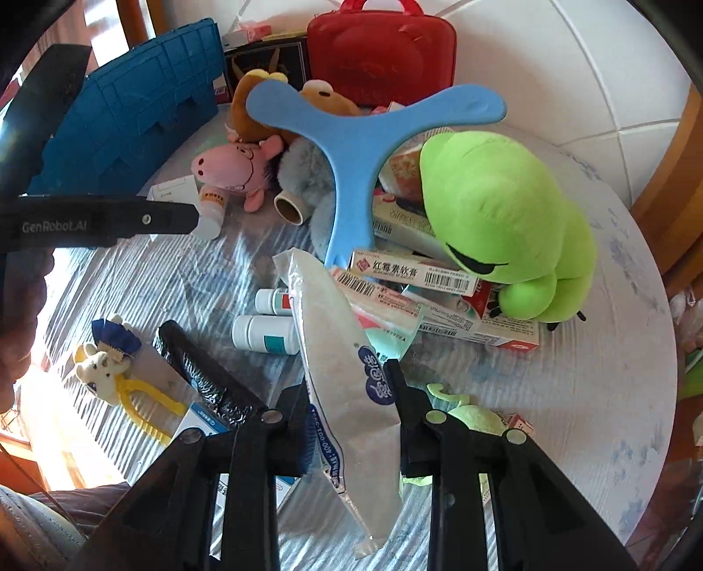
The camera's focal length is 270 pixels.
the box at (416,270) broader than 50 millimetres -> No
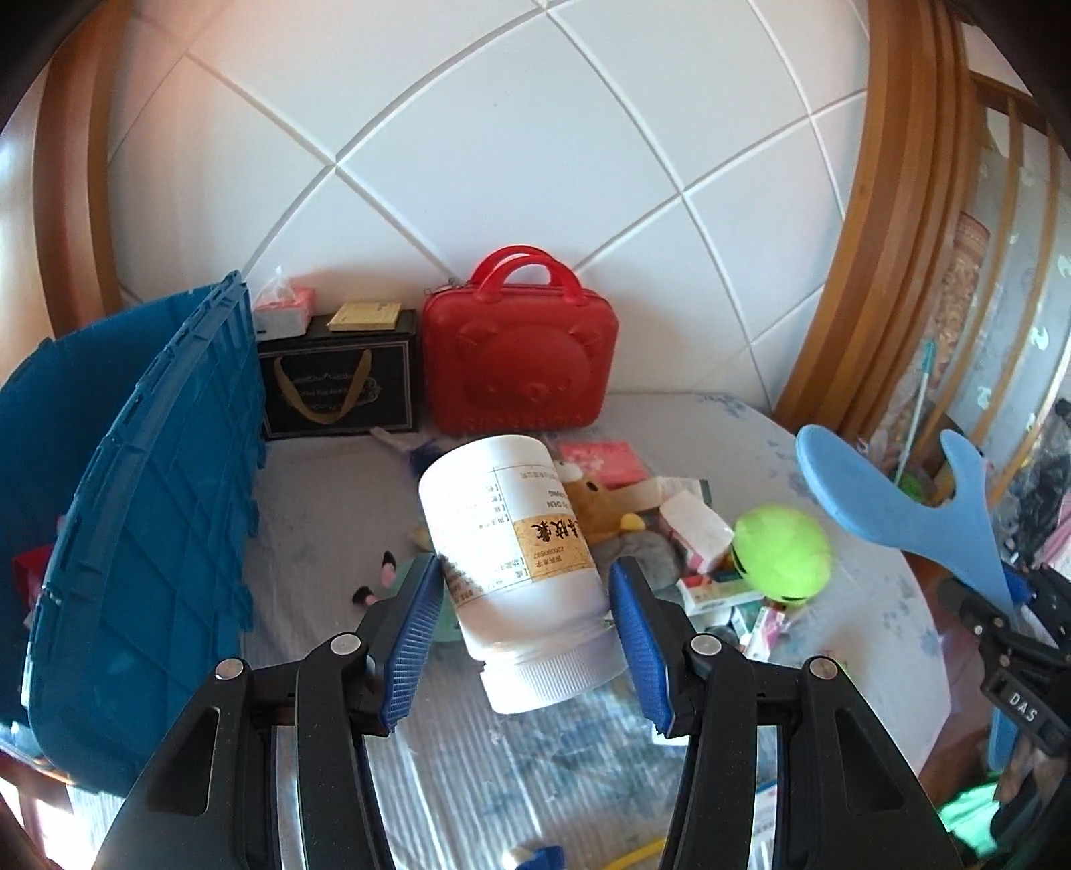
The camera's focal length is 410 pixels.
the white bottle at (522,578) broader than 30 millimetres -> Yes
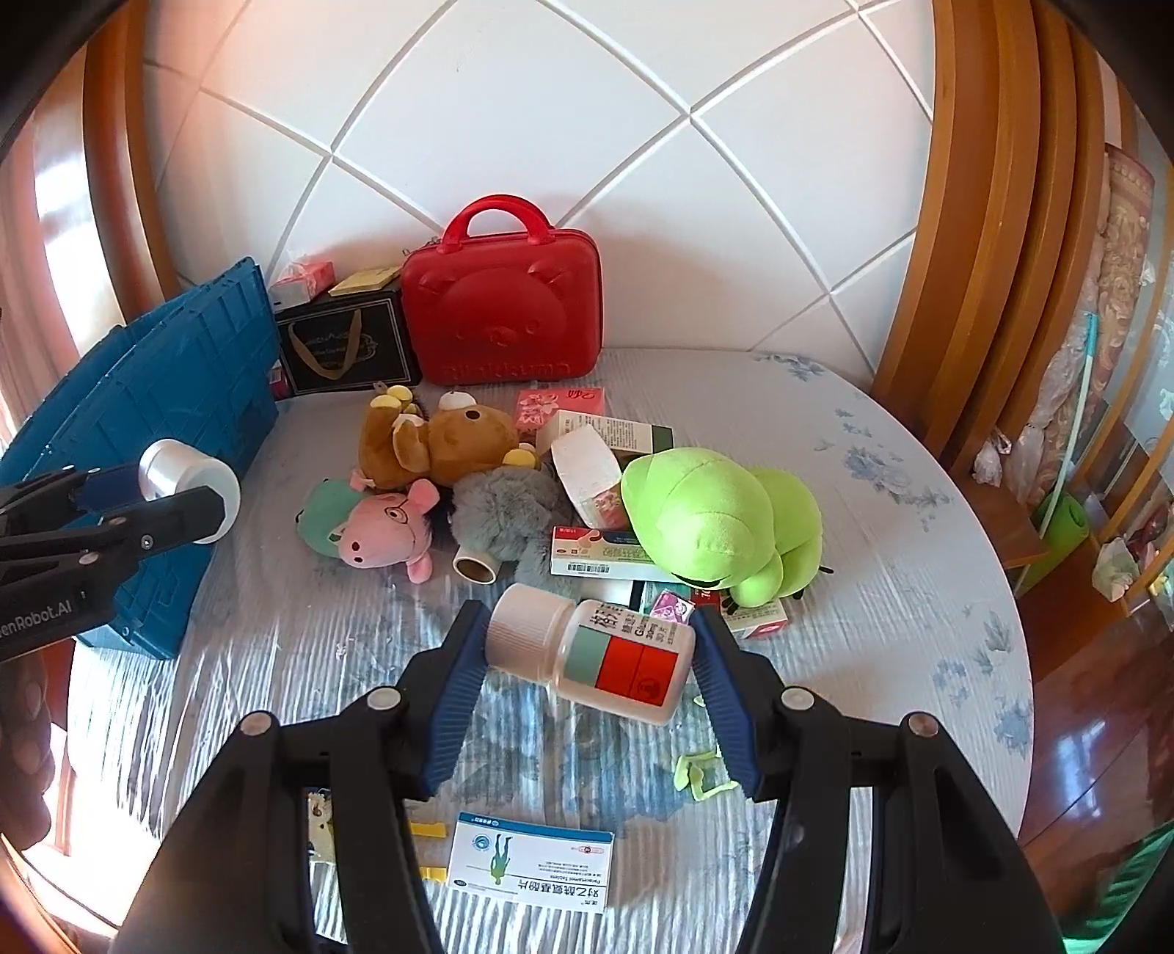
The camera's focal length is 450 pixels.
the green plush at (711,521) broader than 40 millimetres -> Yes
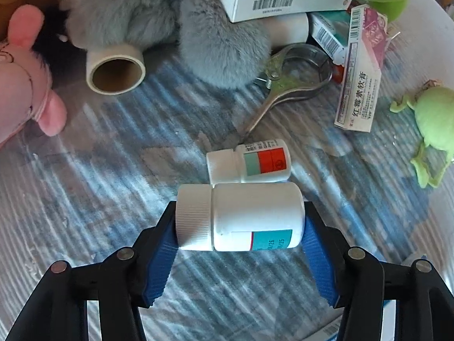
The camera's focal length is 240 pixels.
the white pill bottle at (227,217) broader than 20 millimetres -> Yes
